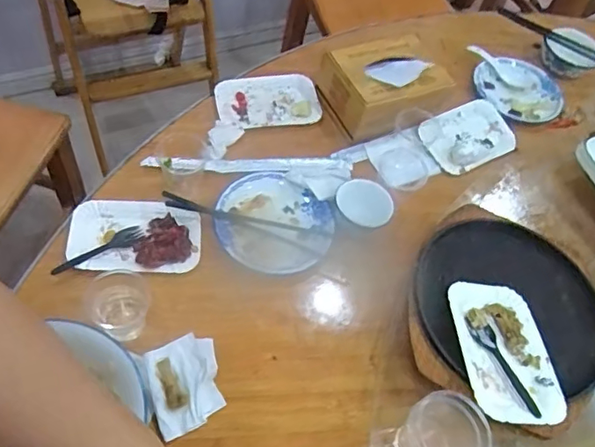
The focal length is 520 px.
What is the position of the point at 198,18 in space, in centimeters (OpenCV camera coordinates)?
(-22.7, -46.7, 117.7)

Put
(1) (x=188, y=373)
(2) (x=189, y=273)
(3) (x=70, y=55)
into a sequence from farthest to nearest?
1. (3) (x=70, y=55)
2. (2) (x=189, y=273)
3. (1) (x=188, y=373)

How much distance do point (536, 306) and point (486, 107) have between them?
34.8 centimetres

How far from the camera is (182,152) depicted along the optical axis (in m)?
0.710

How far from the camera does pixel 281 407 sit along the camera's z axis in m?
0.563

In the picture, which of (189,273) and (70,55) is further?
(70,55)

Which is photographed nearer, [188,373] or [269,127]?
[188,373]

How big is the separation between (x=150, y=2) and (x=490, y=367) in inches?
40.30

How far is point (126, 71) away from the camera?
5.577 ft

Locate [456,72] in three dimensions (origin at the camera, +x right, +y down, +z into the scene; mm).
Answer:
(268, -255, 897)

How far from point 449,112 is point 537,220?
0.685ft

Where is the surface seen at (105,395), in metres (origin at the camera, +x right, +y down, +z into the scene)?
(-0.134, 0.120, 0.358)

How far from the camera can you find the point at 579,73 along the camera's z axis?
2.972ft

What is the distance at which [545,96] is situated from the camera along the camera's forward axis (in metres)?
0.870

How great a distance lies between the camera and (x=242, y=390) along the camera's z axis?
0.567 metres

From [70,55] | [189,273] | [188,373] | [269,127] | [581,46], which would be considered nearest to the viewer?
[188,373]

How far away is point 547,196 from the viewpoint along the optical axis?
74.5 cm

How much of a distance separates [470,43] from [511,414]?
0.637m

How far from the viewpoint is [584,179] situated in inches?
30.84

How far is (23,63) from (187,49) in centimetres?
50.5

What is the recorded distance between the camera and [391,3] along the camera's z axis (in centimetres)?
153.9

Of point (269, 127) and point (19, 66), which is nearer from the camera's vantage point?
point (269, 127)

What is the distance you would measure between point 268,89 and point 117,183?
0.905 ft
